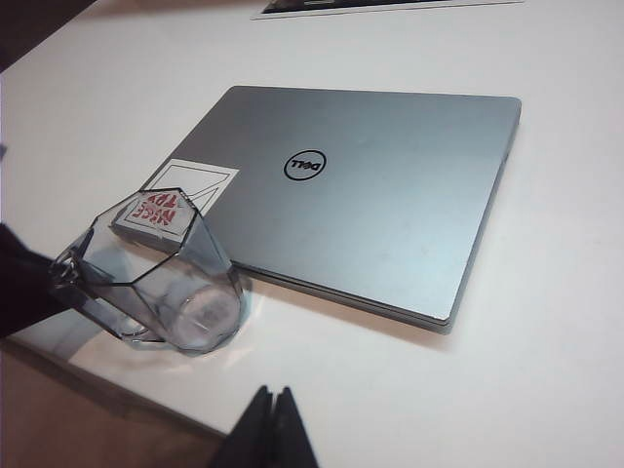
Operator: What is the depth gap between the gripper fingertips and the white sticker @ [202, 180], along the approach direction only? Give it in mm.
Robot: 327 mm
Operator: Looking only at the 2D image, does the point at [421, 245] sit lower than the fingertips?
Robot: no
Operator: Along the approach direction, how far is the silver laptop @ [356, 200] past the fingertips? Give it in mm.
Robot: 257 mm
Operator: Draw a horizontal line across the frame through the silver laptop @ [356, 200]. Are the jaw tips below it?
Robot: yes
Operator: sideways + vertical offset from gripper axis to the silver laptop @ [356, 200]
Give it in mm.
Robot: right by 35 mm and down by 83 mm
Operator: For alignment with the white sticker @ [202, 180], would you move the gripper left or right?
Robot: left
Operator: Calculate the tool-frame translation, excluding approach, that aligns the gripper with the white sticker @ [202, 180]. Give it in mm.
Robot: left by 109 mm and down by 99 mm
